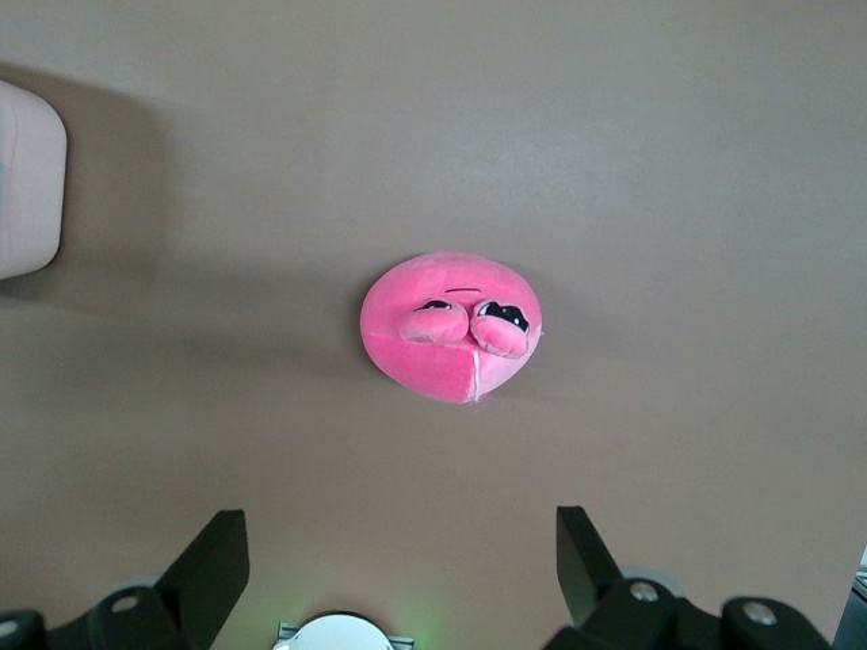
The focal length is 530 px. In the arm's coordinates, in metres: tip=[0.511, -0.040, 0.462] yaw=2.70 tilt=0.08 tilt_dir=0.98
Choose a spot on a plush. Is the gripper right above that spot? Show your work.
Plush: pixel (450, 318)
Going straight down, the gripper lands at: (424, 333)
Gap right in the image ≈ 0.021 m
Gap up in the image ≈ 0.011 m
Image right, in the arm's axes = (cos(yaw), sin(yaw)) = (cos(2.70), sin(2.70)) = (-0.904, 0.427)
Image up, in the arm's axes = (-sin(yaw), cos(yaw)) = (-0.427, -0.904)
Move = gap right × image right + gap up × image up = 0.021 × (-0.904, 0.427) + 0.011 × (-0.427, -0.904) = (-0.024, -0.001) m
Goal = tip + move = (0.511, -0.040) + (-0.024, -0.001) = (0.487, -0.041) m
Length of the move = √((-0.024)² + (-0.001)²) = 0.024 m
Lined up (within 0.02 m)? 0.024 ≥ 0.02, so no
